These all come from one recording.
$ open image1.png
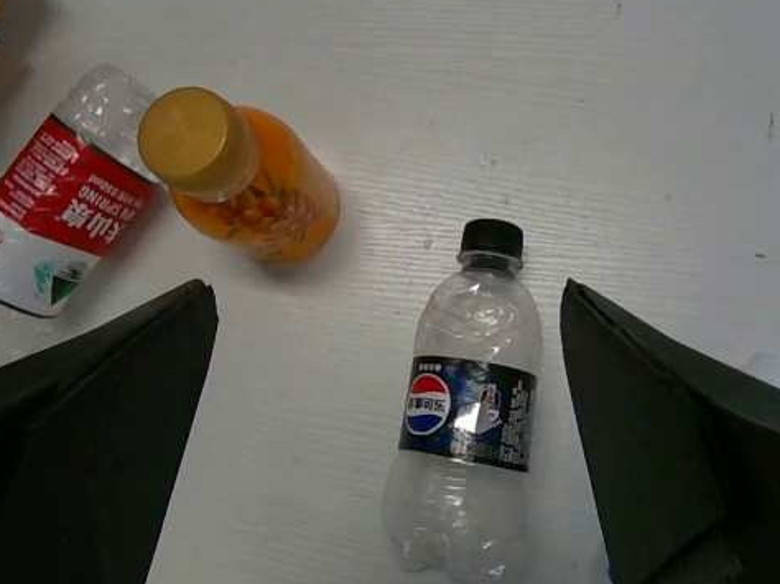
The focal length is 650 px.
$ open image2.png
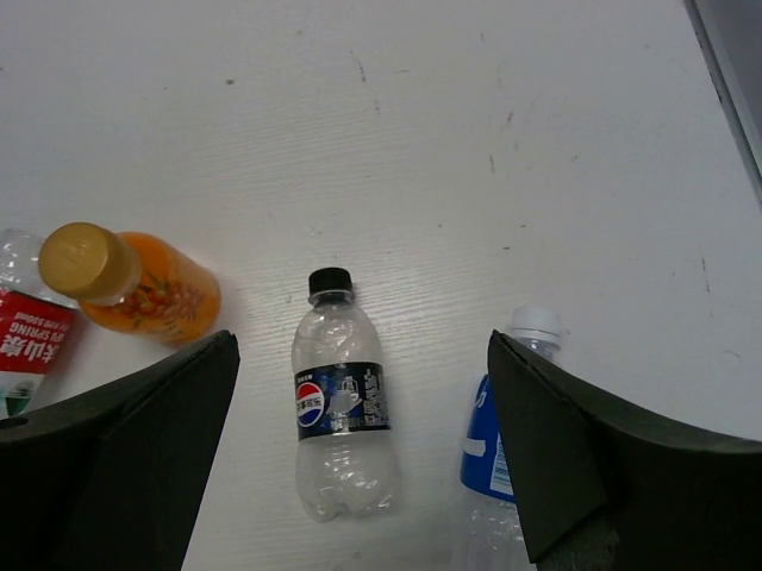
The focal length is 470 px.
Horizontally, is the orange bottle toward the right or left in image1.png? left
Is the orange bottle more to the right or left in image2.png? left
